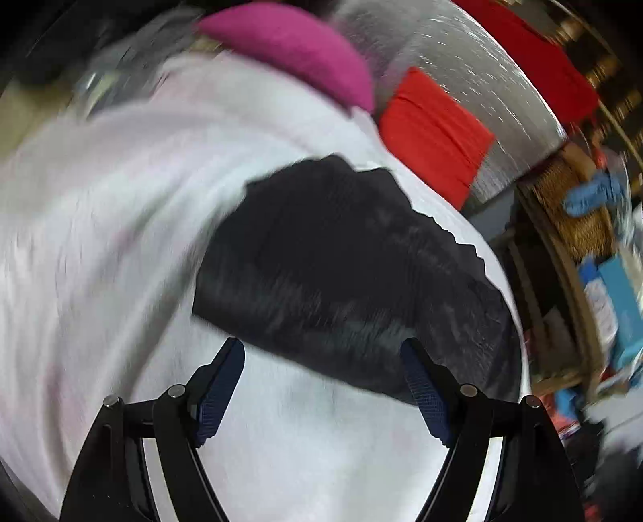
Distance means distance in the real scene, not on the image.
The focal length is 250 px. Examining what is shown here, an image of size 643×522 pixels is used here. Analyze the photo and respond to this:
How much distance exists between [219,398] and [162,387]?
0.12m

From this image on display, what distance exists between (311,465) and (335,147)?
49.3 centimetres

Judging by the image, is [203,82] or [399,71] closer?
[203,82]

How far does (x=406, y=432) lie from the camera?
0.762 feet

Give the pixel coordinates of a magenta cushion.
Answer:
(293, 52)

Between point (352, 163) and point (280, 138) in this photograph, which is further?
point (352, 163)

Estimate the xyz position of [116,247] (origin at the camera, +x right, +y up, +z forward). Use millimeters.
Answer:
(-190, 25, 169)

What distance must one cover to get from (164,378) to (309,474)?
148mm

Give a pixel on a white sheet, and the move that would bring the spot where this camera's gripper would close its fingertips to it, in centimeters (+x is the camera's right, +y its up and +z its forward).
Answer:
(121,225), offset (-19.6, 8.4, 4.9)

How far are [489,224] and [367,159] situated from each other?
86.9cm

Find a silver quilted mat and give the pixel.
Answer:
(474, 80)

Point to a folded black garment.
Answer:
(346, 261)

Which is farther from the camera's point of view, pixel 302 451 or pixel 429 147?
pixel 429 147

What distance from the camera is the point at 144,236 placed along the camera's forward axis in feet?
0.62

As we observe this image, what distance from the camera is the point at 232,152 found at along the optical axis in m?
0.30

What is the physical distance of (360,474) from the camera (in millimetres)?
183

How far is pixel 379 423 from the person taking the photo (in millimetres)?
224

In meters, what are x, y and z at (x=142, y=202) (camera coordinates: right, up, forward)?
(-0.188, 0.077, 0.201)

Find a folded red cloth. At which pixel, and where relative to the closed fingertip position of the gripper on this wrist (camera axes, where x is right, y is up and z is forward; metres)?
[436, 137], offset (0.361, 0.467, 0.491)

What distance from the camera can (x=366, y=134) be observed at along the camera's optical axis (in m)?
0.46

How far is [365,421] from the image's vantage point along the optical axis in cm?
21.8

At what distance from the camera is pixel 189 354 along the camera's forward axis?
17.1cm
